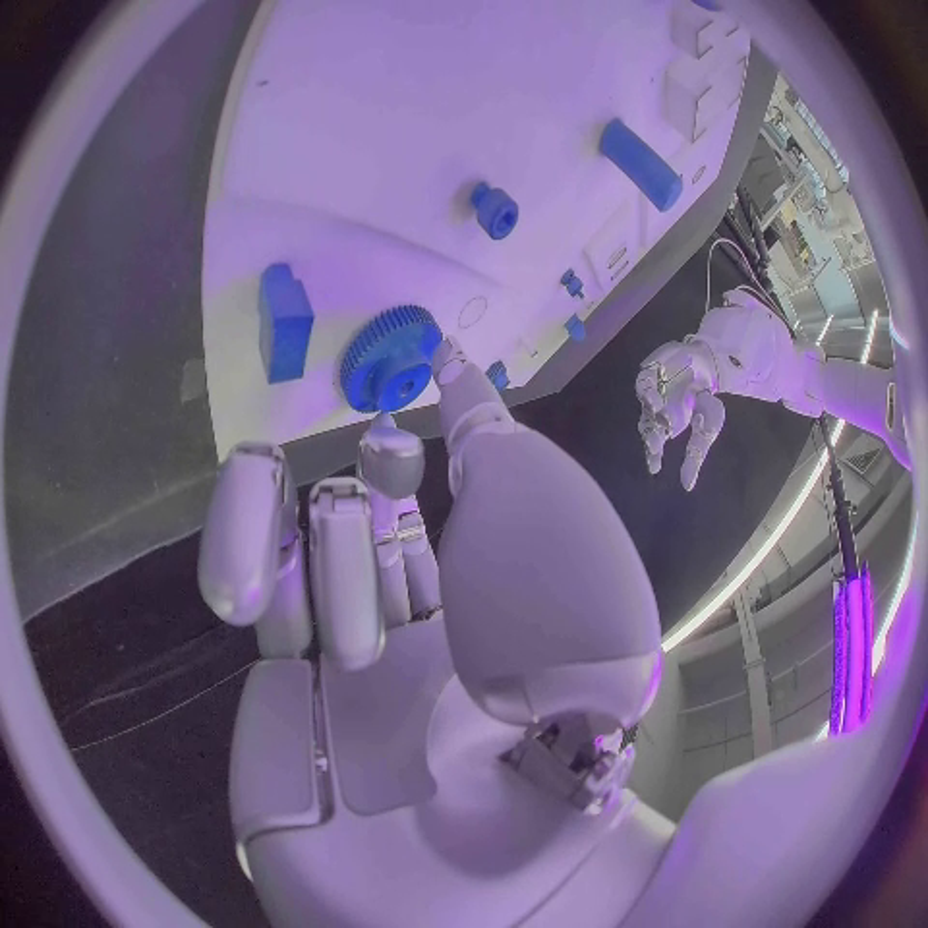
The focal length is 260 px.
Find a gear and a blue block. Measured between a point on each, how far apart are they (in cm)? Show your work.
Gear: at (395, 356), depth ≈ 12.2 cm
Blue block: at (287, 319), depth ≈ 5.7 cm
Gap across the image ≈ 1.9 cm
Depth gap = 12.2 − 5.7 = 6.5 cm
Total distance = √(gap across the image² + depth gap²) = √(1.9² + 6.5²) = 6.8 cm
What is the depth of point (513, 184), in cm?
8.7
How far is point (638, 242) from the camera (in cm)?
19.4
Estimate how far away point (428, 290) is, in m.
0.120
